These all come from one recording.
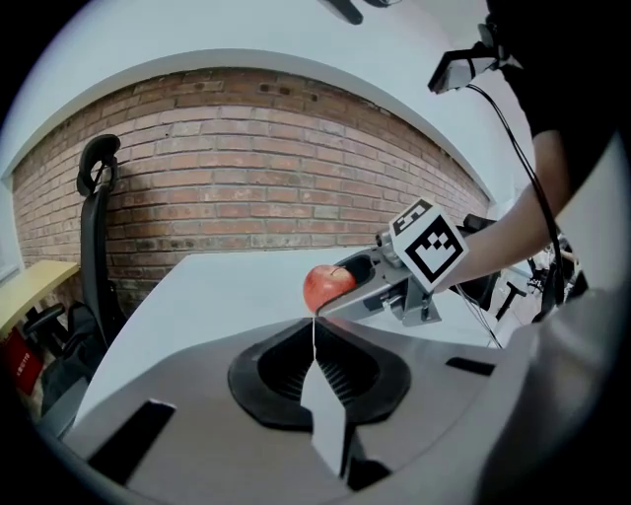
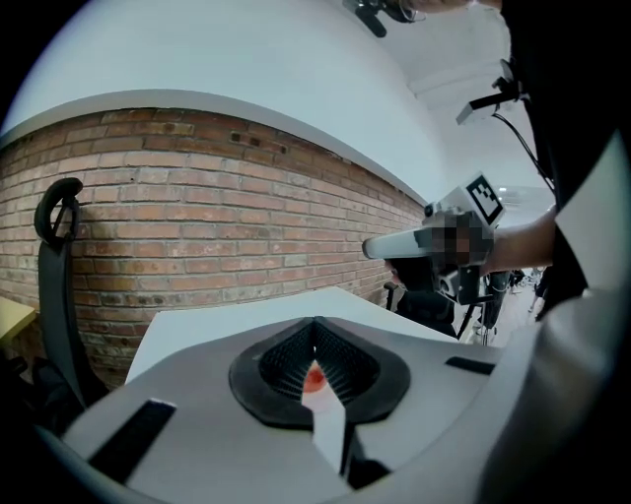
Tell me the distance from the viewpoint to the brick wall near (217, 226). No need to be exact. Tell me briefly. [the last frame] Estimated at 46 cm.
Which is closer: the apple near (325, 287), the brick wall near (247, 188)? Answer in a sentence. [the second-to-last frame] The apple is closer to the camera.
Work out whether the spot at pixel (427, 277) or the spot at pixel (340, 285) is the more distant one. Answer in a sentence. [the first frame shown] That would be the spot at pixel (340, 285).
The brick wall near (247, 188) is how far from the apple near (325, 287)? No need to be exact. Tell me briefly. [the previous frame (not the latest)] Close to 47 cm.
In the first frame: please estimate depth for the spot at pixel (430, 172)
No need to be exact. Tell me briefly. Estimated at 77 cm.
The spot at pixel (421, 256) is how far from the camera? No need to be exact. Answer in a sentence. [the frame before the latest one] I'd say 13 cm.
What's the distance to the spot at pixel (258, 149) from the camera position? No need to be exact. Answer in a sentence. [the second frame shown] That's 49 cm.
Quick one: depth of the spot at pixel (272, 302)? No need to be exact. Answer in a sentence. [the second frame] It's roughly 58 cm from the lens.
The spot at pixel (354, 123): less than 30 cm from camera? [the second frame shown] No
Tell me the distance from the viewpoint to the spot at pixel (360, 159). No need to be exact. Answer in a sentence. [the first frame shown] The depth is 59 cm.
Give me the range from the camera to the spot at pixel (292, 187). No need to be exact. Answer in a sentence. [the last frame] It's about 59 cm away.
